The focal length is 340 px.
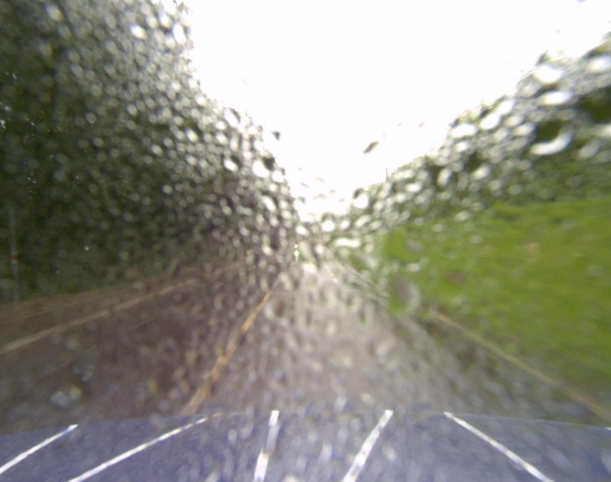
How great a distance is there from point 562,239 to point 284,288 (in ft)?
23.8

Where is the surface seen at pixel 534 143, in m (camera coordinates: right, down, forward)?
(6.37, -2.74, 10.15)

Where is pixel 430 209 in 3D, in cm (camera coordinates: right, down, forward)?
(613, -157, 1755)

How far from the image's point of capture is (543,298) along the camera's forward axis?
5.12m

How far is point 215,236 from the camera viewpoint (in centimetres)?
2410

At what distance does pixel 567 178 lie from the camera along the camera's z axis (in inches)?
358

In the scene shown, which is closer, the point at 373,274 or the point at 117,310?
the point at 117,310

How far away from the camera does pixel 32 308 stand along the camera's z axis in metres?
8.31

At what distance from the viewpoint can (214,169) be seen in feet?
52.3

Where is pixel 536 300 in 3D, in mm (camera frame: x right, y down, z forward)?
(3386, 884, 5337)

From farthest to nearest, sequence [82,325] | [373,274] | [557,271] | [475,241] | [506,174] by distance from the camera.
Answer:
[373,274] > [506,174] > [475,241] > [82,325] > [557,271]

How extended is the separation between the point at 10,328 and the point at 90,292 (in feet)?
14.5

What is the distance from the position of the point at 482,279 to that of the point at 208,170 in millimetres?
10782

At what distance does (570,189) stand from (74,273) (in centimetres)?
1500

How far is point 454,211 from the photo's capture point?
15.4 metres

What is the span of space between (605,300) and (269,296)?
284 inches

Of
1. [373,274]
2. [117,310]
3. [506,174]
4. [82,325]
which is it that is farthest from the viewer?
[373,274]

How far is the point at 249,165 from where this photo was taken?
26.7m

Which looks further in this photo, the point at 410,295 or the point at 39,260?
the point at 39,260

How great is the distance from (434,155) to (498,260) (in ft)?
35.9

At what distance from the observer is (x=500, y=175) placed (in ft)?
37.8

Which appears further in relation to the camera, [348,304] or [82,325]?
[348,304]

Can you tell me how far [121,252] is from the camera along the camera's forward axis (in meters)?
12.9
